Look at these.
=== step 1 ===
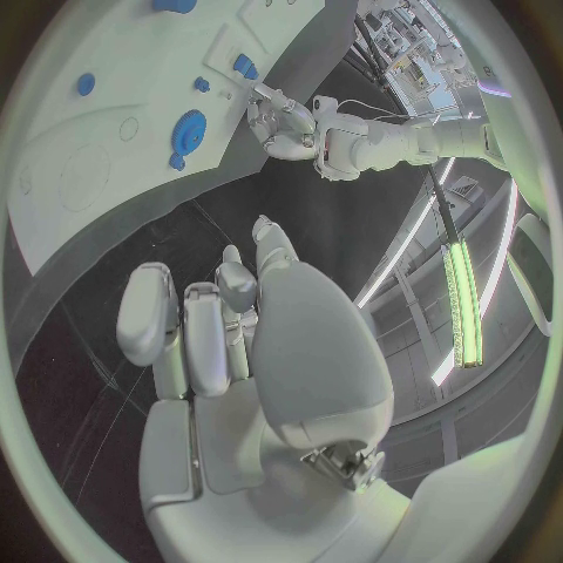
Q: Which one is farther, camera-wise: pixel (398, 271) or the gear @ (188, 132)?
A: Pixel (398, 271).
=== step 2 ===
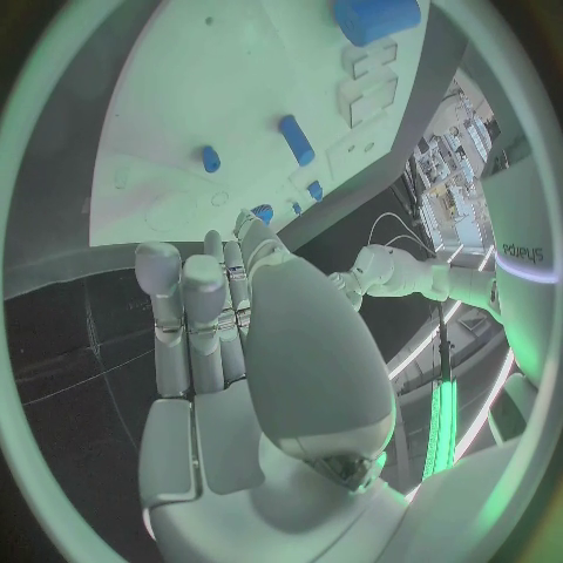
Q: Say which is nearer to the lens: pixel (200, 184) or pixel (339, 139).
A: Pixel (200, 184).
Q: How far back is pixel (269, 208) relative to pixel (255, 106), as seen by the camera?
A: 17.0 centimeters.
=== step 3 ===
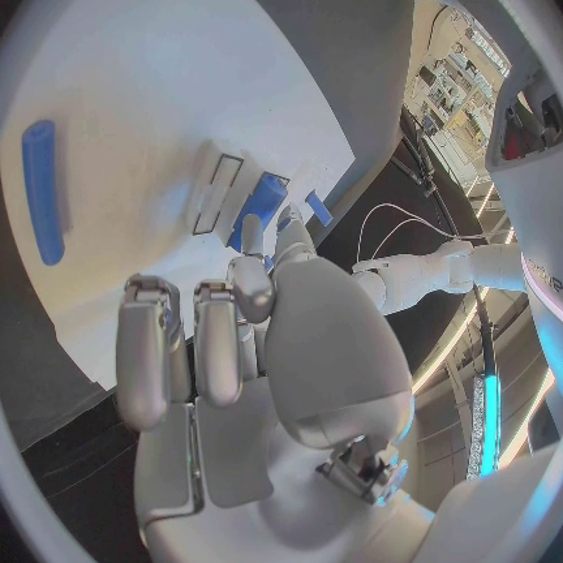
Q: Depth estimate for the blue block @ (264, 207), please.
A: 13.1 centimeters.
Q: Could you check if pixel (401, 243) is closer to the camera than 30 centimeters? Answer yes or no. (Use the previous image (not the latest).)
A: No.
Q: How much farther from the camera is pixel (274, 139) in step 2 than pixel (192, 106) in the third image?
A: 8.2 centimeters.
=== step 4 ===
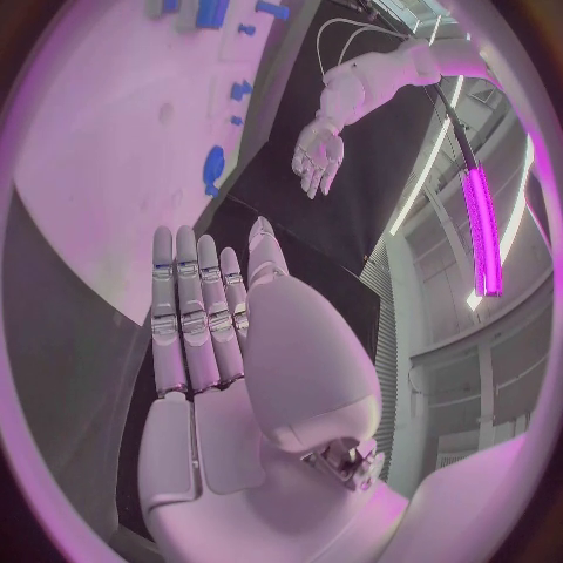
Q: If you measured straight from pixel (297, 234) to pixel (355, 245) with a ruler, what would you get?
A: 44.5 centimeters.
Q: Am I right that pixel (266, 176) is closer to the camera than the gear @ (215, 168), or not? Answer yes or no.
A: No.
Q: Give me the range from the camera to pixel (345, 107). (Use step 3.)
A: 14.6 centimeters.
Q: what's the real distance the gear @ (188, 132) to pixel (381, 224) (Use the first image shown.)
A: 114.2 centimeters.
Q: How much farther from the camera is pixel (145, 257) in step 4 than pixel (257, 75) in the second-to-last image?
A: 10.1 centimeters.
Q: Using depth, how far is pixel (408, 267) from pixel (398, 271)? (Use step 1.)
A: 41.8 centimeters.
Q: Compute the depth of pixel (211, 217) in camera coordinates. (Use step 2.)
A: 21.7 centimeters.
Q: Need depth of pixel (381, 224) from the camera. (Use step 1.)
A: 92.4 centimeters.
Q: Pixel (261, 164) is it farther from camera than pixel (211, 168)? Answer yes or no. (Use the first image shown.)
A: Yes.
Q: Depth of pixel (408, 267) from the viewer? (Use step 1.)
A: 218.9 centimeters.
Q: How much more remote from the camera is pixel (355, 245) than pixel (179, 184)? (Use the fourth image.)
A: 89.3 centimeters.
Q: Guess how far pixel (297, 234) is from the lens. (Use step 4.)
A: 103.2 centimeters.
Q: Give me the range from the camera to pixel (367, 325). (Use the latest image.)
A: 100.6 centimeters.
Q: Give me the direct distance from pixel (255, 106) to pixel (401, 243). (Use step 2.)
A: 85.1 centimeters.
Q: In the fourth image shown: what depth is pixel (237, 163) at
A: 41.4 centimeters.
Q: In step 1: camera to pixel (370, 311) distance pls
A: 248.0 centimeters.
